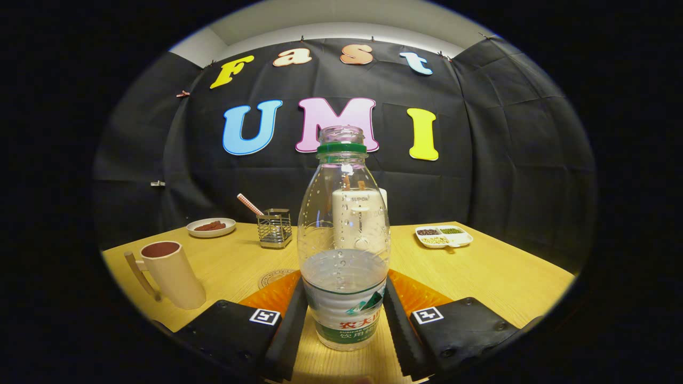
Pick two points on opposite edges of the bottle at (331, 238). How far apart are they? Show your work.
Physical size ≈ 6.0 cm
Edges: (298, 238), (389, 238)
Apparent size = 389 − 298 = 91 px
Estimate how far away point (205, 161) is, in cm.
67.1
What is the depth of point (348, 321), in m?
0.099
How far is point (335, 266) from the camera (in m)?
0.098
